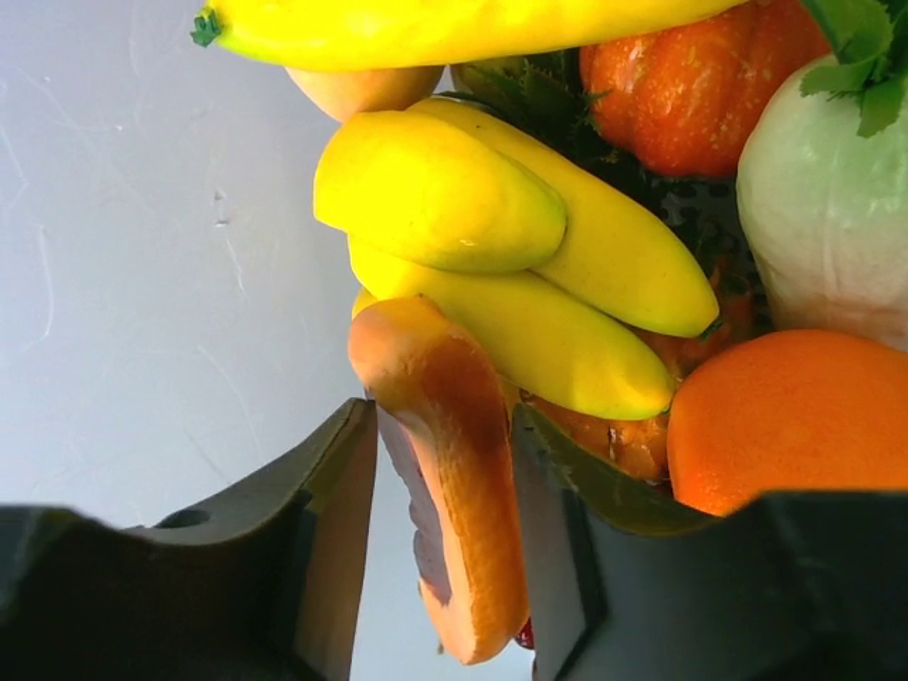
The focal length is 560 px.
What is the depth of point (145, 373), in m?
0.32
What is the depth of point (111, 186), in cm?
28.4
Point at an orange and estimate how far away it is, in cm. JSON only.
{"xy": [796, 410], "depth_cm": 13.0}
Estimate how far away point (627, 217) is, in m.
0.16
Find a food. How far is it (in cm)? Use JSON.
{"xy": [412, 185], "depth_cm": 16.9}
